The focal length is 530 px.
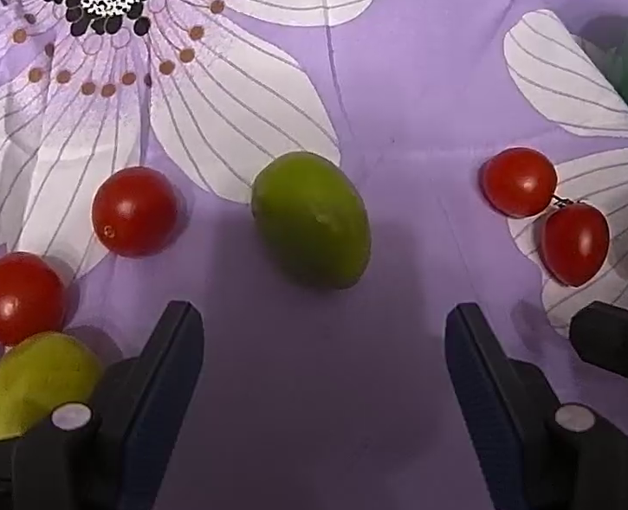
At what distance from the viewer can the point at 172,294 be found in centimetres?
16.5

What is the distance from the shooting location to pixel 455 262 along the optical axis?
190mm

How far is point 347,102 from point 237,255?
3.40 inches

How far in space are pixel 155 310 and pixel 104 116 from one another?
0.080 metres

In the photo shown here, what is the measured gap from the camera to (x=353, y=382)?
162 mm

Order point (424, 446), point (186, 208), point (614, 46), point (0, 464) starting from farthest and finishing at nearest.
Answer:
1. point (614, 46)
2. point (186, 208)
3. point (424, 446)
4. point (0, 464)

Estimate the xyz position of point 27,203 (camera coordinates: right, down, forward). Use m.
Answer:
(-0.100, -0.015, 0.166)

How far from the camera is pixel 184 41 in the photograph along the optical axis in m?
0.200

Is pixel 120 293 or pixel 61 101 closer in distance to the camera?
pixel 120 293

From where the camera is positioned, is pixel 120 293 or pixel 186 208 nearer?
pixel 120 293

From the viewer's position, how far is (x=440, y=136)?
0.217 meters

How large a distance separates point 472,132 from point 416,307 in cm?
8.8

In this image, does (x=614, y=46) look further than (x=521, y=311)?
Yes

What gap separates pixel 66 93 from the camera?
0.184 metres

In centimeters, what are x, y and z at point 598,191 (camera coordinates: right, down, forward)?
(12.1, -2.4, 20.3)

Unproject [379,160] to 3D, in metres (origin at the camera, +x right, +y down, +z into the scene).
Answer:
(0.026, -0.037, 0.208)

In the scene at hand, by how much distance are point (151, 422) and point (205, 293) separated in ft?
0.276

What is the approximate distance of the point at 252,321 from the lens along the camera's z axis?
0.166m

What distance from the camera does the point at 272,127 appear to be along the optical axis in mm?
206

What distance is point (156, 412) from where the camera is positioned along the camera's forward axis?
8.8cm

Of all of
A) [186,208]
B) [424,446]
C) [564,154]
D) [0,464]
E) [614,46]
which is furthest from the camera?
[614,46]

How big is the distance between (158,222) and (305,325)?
56mm

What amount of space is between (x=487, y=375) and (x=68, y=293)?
0.415 ft
